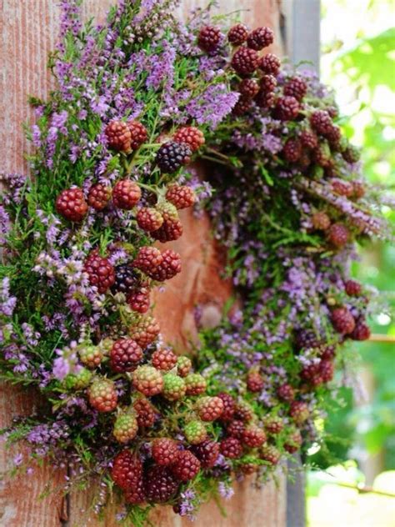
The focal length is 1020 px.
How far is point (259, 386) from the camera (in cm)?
56.3
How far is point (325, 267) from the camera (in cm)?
60.8
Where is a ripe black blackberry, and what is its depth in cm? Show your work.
Pixel: (172, 156)
Edges: (157, 165), (189, 147)
Span in the image = √((189 − 157)² + (165 − 147)²) = 37 px
Real span ≈ 1.7 cm
Distance = focal length × real span / span in the image = 1020 × 1.7 / 37 = 46.9 cm
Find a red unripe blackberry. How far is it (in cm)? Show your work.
Pixel: (99, 272)
Edges: (91, 253), (107, 288)
Span in the image = √((107 − 91)² + (288 − 253)²) = 38 px
Real span ≈ 1.8 cm
Distance = focal length × real span / span in the image = 1020 × 1.8 / 38 = 48.3 cm
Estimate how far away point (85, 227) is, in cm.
46.4
